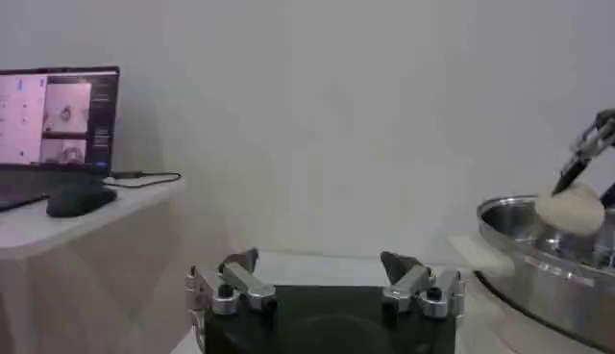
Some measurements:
Looking at the surface at (515,122) and the surface at (87,330), what sits nearer the lens is the surface at (515,122).
The camera is separated from the surface at (102,154) by 71.2 cm.
In camera coordinates, the surface at (323,212) has a depth of 78.7 cm.
